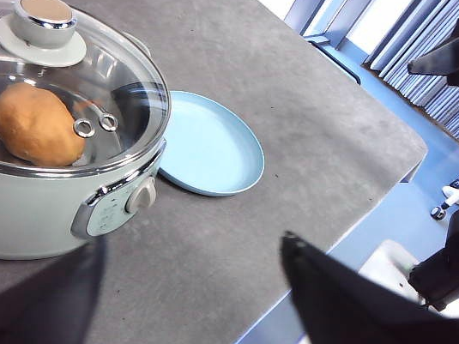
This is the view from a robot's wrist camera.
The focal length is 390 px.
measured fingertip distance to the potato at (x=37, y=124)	26.4 cm.
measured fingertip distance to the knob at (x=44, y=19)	23.9 cm.
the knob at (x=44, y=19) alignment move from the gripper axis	11.3 cm to the left and 7.3 cm up.
